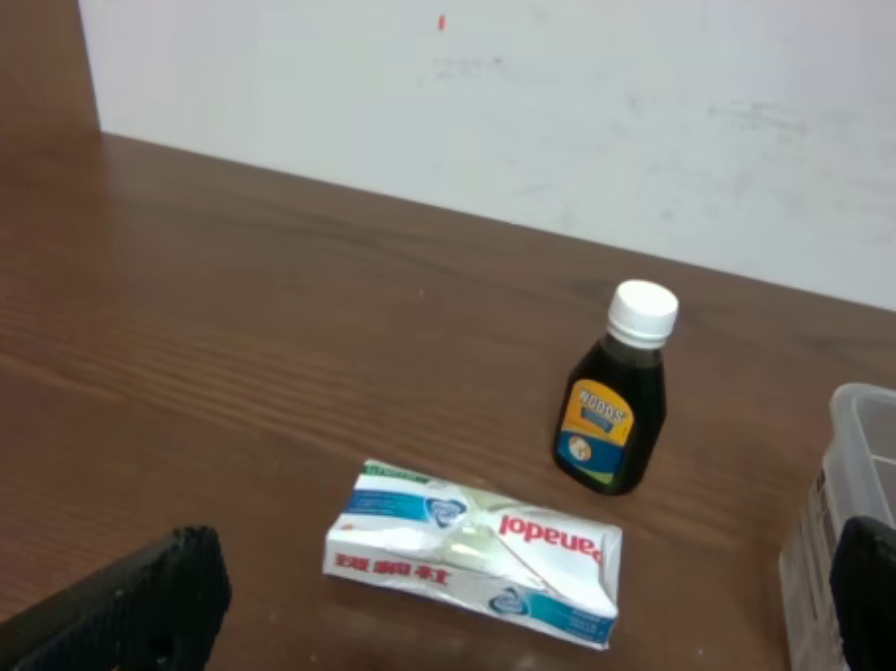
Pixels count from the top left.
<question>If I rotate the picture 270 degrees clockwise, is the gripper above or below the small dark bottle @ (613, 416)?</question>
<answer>below</answer>
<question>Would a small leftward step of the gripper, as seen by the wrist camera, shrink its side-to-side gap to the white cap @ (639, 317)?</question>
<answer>no</answer>
